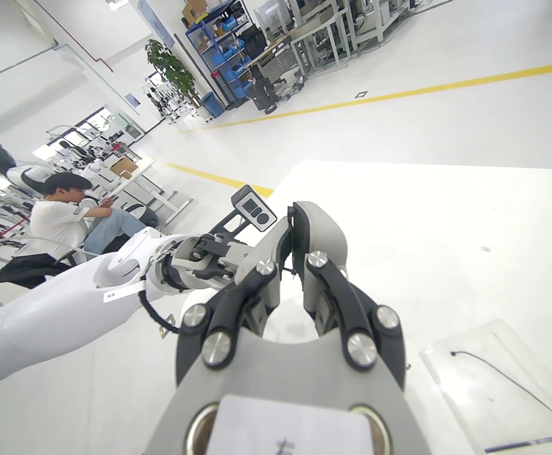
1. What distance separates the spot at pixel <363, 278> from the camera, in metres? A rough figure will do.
0.35 metres
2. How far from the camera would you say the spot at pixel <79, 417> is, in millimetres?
1321 millimetres
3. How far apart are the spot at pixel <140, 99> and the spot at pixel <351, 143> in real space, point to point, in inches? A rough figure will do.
257 inches
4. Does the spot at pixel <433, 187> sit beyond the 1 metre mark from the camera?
no
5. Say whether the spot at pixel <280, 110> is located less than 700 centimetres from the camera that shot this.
yes
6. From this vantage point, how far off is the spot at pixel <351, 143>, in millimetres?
1871 millimetres
